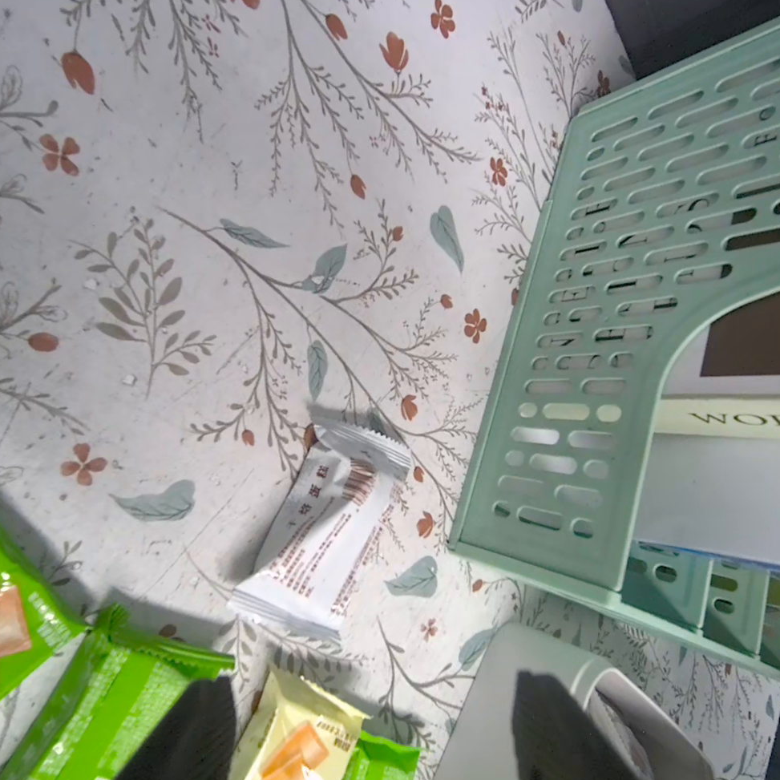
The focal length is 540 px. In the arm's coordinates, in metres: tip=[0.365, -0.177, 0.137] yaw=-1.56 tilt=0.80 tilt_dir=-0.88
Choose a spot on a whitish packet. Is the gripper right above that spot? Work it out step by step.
Whitish packet: pixel (295, 748)
Going straight down, the gripper lands at: (149, 553)
Gap right in the image: about 0.049 m
Gap up in the image: about -0.075 m
Image right, in the arm's axes = (cos(yaw), sin(yaw)) = (cos(-1.56), sin(-1.56)) = (0.011, -1.000)
Image up, in the arm's axes = (-sin(yaw), cos(yaw)) = (1.000, 0.011)
Move = gap right * image right + gap up * image up = 0.049 * (0.011, -1.000) + (-0.075) * (1.000, 0.011) = (-0.074, -0.050) m
New position = tip + move = (0.365, -0.177) + (-0.074, -0.050) = (0.291, -0.227) m
Distance to move = sqrt((-0.074)^2 + (-0.050)^2) = 0.089 m
Lined up (within 0.02 m)? 0.089 >= 0.02, so no
